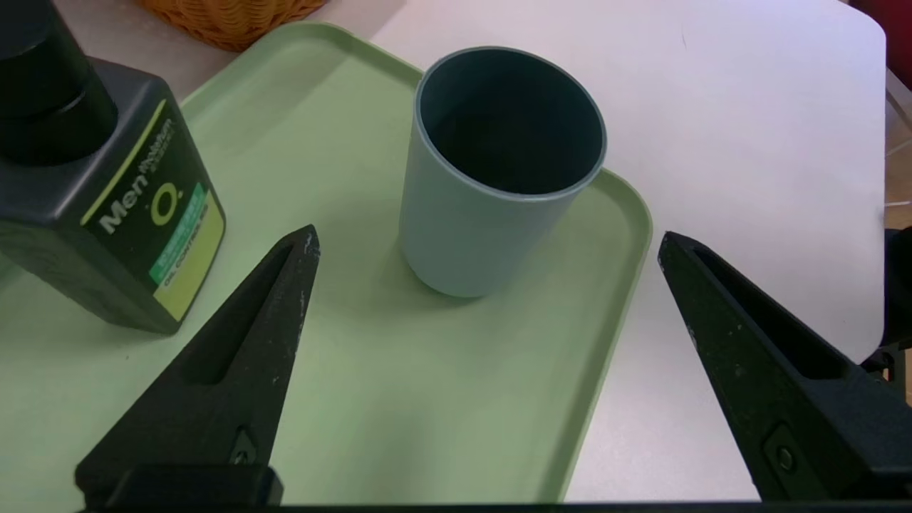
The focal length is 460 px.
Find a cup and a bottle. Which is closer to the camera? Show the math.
Cup: pixel (508, 143), depth ≈ 21.4 cm
Bottle: pixel (112, 214), depth ≈ 13.9 cm
Depths: 13.9 < 21.4
Closer: bottle
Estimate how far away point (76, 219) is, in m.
0.13
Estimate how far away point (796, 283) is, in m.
0.29
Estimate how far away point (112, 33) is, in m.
0.28
